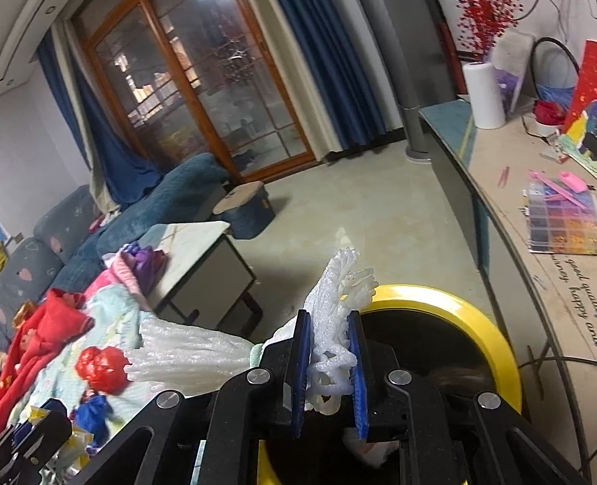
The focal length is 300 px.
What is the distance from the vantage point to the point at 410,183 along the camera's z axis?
1.451 meters

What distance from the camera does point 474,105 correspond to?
66.6cm

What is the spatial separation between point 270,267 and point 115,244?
1.237 metres

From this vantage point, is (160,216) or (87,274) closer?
(160,216)

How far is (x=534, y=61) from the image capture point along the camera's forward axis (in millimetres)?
528

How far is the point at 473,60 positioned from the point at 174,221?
1.948 meters

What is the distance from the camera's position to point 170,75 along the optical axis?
210.3 cm

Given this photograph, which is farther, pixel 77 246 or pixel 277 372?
pixel 77 246

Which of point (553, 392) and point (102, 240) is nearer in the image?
point (553, 392)

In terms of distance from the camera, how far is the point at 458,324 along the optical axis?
248mm

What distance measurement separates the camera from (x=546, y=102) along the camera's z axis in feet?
1.590

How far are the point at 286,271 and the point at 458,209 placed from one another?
0.791 m

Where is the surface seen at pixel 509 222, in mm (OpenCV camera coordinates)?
(350, -36, 397)

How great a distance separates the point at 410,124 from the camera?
151.8 cm

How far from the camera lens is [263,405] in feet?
0.233

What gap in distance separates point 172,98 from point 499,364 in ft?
9.182

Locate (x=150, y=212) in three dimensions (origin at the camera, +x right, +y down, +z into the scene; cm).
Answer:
(-93.0, -18.8, 166.6)
